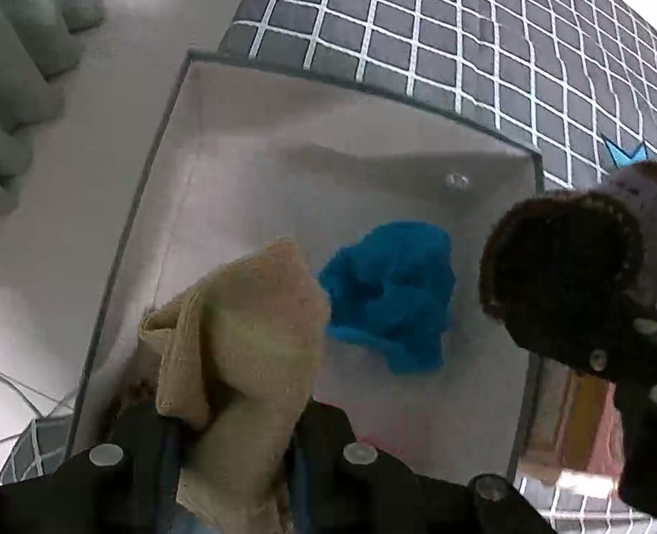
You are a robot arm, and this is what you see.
Tell me which of the white open box at (313, 121) and point (267, 151) is more distant from the lens. Answer in JSON. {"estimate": "point (267, 151)"}
From where this photo was taken, how far away is the beige cloth at (241, 344) (cm)? Answer in JSON. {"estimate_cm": 8.8}
Which object lies further away from the lens, point (179, 166) or point (407, 501)? Answer in JSON. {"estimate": "point (179, 166)"}
What's the range from the camera to point (483, 14) (cm)? Answer in JSON. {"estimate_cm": 37.9}
What's the z-distance of point (282, 34) from the camera (cm)? Answer in JSON. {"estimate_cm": 31.7}
Looking at this photo, what's the depth of point (491, 370) (cm)? Answer in JSON. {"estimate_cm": 23.3}
